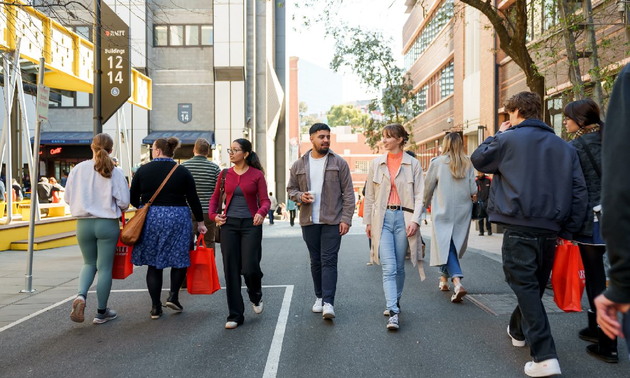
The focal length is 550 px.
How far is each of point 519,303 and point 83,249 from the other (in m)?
4.12

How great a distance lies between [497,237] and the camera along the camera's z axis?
15.4 m

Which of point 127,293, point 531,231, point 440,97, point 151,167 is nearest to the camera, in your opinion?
point 531,231

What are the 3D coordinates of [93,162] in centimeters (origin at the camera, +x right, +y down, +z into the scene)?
(-225, -26, 560)

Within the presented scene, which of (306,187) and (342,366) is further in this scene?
(306,187)

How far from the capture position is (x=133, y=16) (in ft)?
94.3

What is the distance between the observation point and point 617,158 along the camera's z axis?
65.7 inches

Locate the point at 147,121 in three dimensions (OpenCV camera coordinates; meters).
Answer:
(-9.01, -3.63, 29.83)

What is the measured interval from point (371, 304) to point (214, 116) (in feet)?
84.1

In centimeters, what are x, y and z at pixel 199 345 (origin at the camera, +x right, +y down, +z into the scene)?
(-99, 135, 475)

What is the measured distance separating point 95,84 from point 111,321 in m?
5.22

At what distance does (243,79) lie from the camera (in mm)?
30312

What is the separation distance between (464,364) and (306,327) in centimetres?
165

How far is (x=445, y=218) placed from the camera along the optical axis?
648 centimetres

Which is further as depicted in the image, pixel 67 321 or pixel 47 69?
pixel 47 69

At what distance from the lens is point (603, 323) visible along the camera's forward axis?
5.86 feet

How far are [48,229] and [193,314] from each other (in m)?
9.55

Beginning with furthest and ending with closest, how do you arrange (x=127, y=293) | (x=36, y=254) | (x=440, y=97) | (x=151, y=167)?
(x=440, y=97)
(x=36, y=254)
(x=127, y=293)
(x=151, y=167)

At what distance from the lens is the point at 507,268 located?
398 centimetres

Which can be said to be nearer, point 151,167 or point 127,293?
point 151,167

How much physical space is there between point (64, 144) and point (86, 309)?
26.1 metres

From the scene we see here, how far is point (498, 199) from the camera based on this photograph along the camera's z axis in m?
4.12

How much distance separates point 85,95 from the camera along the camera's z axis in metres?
30.2
